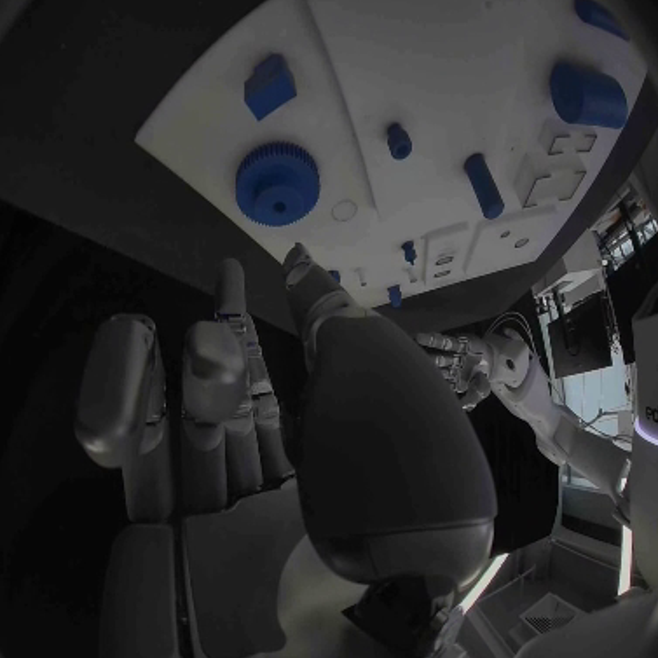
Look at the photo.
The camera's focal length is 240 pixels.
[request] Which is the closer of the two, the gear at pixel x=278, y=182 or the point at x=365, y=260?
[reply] the gear at pixel x=278, y=182
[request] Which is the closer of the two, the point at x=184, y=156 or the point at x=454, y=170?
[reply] the point at x=184, y=156
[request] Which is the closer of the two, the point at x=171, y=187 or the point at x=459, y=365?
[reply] the point at x=171, y=187
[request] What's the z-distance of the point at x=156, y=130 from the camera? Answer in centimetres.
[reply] 9.7 centimeters
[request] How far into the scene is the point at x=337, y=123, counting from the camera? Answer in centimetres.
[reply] 12.6 centimeters
